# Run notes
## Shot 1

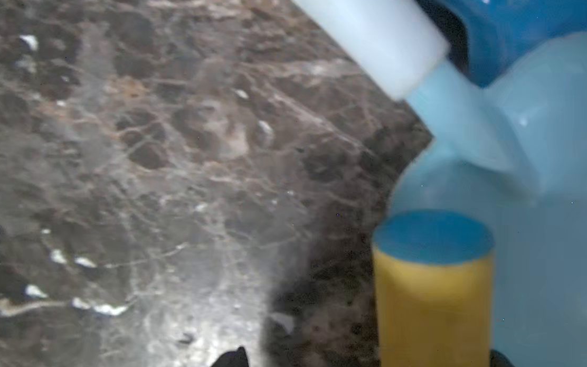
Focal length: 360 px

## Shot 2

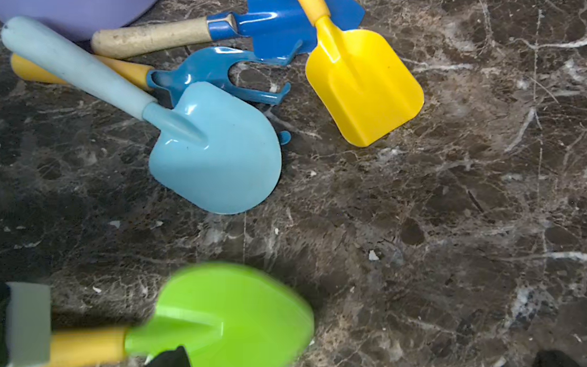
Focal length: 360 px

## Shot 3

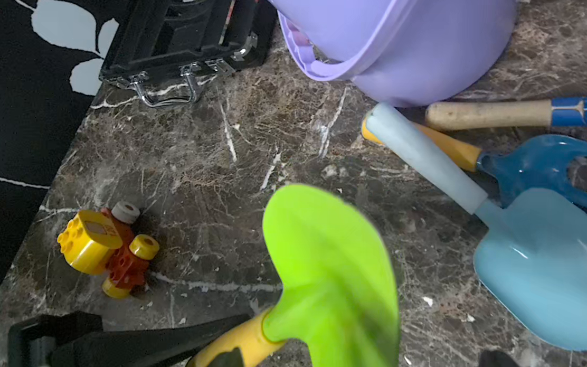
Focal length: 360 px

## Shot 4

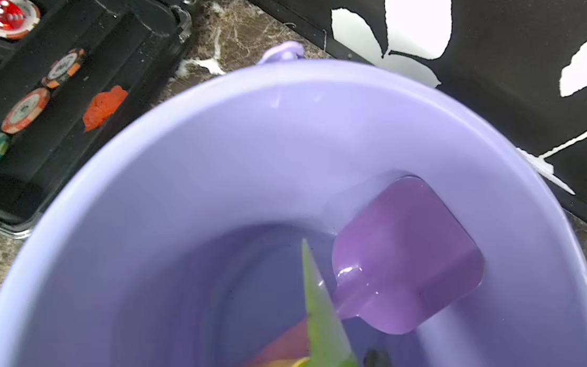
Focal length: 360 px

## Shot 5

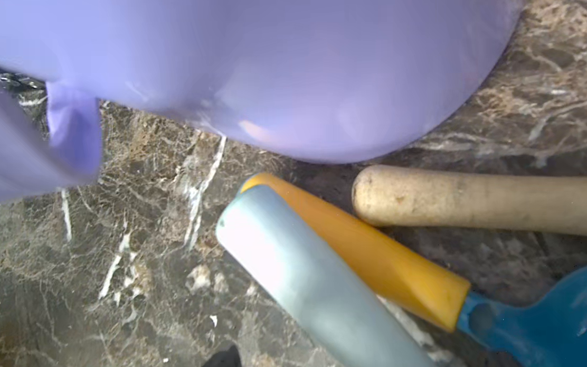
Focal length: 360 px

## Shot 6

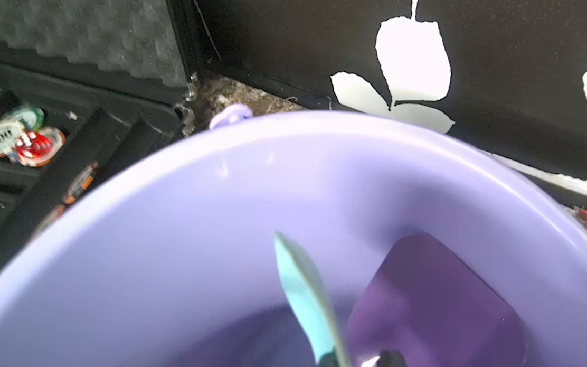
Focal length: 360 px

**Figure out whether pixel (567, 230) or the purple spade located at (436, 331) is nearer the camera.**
pixel (567, 230)

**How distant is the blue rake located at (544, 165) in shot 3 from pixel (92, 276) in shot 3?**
50.2 cm

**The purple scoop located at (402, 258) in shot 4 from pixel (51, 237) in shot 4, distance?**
15.6 cm

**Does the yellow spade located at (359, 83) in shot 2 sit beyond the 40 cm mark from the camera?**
no

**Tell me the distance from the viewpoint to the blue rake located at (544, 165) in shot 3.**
21.7 cm

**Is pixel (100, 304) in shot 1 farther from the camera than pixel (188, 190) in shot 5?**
no

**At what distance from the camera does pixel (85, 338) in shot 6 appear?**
14.6 cm

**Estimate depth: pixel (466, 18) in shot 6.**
25.1 cm

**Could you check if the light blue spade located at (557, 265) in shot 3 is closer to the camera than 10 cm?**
no

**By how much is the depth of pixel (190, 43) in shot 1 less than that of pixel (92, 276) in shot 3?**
37.2 cm

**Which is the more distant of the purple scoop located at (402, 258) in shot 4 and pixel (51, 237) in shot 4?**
the purple scoop located at (402, 258) in shot 4

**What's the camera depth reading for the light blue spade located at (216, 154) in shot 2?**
26.7 cm

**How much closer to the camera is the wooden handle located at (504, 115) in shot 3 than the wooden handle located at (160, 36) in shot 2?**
5.9 cm

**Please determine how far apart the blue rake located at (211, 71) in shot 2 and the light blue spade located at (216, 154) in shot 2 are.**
6.5 cm

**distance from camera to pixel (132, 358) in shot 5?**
21.5 cm

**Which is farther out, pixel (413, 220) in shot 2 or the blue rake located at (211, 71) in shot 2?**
the blue rake located at (211, 71) in shot 2

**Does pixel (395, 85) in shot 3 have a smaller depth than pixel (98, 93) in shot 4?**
yes

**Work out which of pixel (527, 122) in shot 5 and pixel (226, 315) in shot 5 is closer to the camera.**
pixel (527, 122) in shot 5

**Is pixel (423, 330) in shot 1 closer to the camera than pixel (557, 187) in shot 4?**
yes

